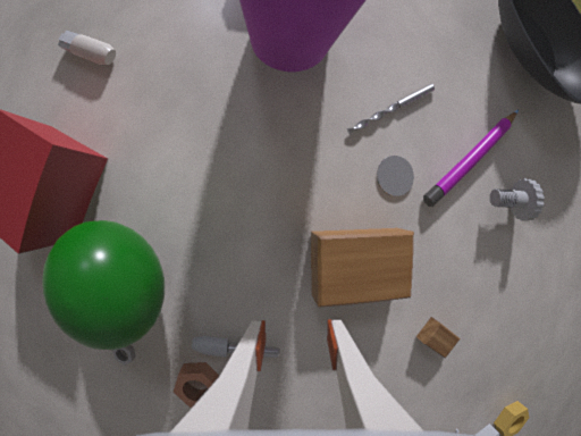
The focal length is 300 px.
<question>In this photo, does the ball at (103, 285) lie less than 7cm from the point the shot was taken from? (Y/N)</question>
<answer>N</answer>
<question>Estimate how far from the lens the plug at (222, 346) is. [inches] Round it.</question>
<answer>6in</answer>
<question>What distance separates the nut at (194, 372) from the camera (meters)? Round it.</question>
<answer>0.15m</answer>
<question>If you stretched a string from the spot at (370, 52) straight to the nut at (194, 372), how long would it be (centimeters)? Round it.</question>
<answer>22cm</answer>
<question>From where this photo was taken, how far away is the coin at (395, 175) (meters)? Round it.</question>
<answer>0.17m</answer>
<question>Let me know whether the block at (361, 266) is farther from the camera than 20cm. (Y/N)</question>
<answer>N</answer>
